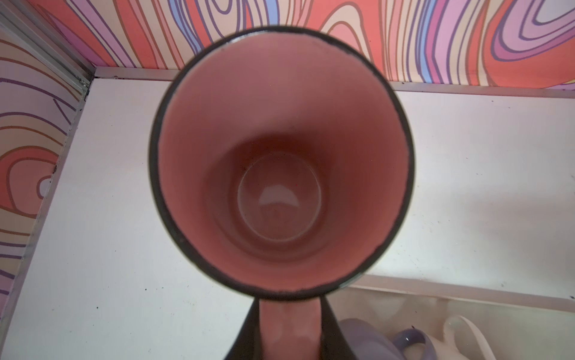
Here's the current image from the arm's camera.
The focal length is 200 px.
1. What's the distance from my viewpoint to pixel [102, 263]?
25.7 cm
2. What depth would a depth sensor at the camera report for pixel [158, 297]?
25.0 cm
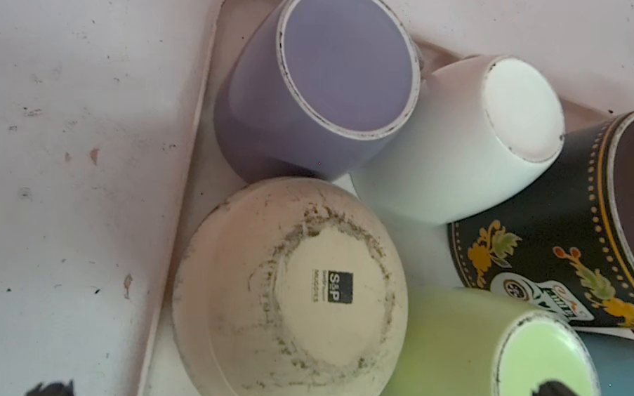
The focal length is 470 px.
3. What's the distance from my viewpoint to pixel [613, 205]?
21.7 cm
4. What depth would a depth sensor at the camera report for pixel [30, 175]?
22.5 cm
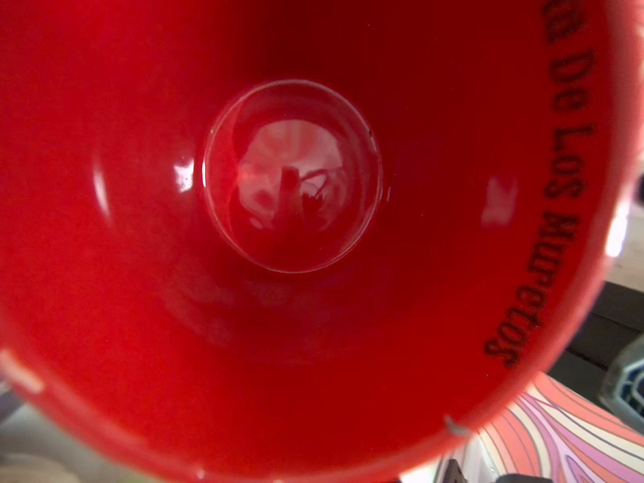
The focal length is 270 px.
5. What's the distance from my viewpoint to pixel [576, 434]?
57.5 cm
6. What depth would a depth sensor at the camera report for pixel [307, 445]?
6.3 cm
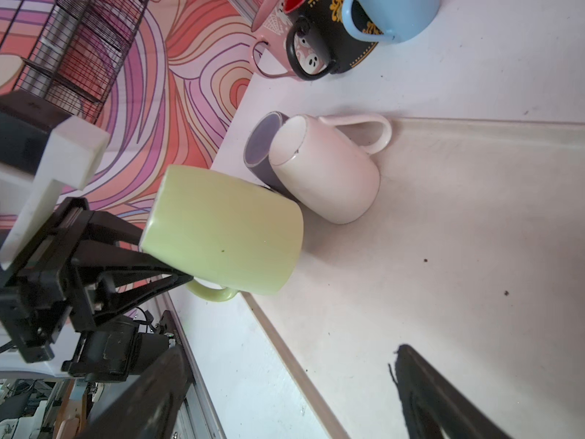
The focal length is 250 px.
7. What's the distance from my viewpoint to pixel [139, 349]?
40.3 cm
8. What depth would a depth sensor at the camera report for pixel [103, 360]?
35.2 cm
